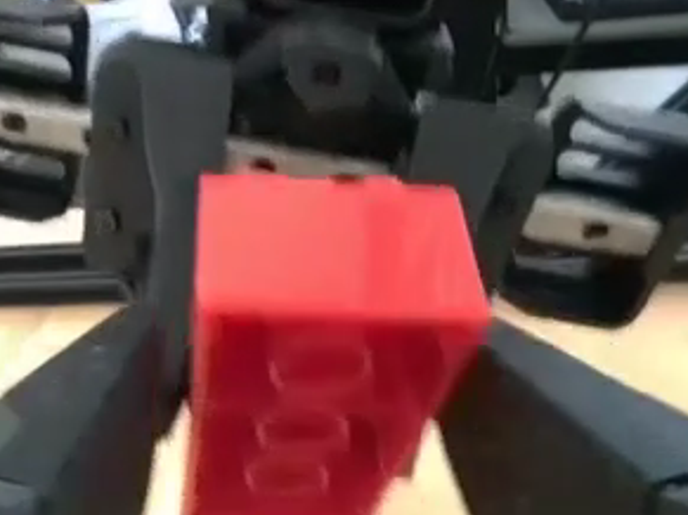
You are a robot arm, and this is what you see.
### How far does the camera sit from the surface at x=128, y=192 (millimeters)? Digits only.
166

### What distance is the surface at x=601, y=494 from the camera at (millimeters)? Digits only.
69

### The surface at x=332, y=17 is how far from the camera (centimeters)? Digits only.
17.8

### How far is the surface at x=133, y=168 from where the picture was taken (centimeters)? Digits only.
16.4

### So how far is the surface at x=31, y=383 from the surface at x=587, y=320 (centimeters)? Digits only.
15.8

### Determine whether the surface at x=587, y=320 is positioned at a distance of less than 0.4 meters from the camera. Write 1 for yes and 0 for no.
1

